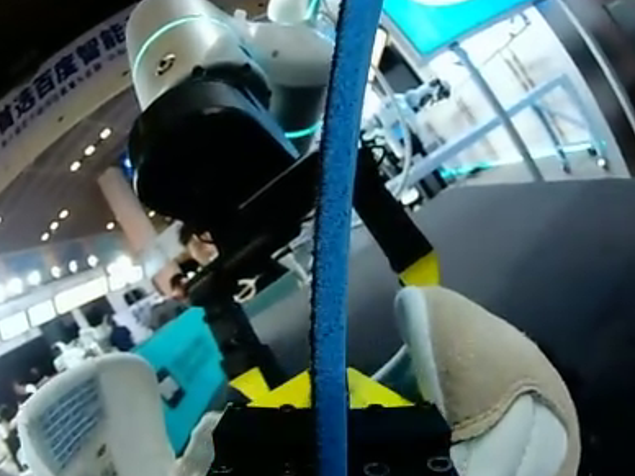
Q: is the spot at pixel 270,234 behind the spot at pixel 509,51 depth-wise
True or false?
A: False.
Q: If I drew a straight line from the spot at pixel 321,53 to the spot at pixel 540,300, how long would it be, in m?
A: 0.30 meters.
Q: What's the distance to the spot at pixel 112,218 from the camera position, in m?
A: 5.75 meters.
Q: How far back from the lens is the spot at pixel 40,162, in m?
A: 4.94 meters.
